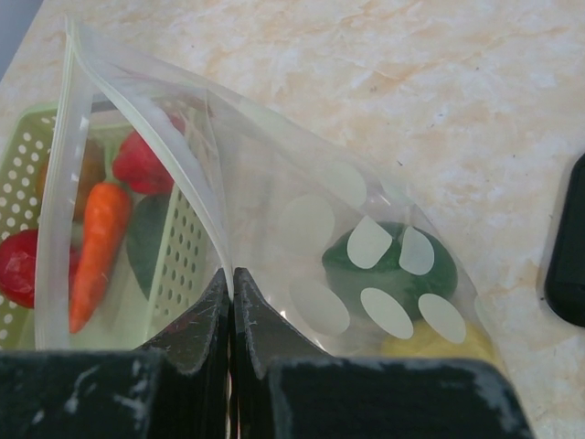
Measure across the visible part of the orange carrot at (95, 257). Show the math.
Physical size ≈ 14.1 cm
Opposite edges: (75, 332), (115, 184)
Apparent size = √((115 - 75)² + (332 - 184)²) = 153 px
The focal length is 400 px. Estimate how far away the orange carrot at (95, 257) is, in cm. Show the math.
Depth = focal length · physical size / apparent size = 400 · 14.1 / 153 = 36.9 cm
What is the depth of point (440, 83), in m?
0.349
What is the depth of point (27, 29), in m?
0.682
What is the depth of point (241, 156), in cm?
38.0
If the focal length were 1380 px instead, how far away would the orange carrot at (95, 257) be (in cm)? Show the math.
Depth = focal length · physical size / apparent size = 1380 · 14.1 / 153 = 127.2 cm
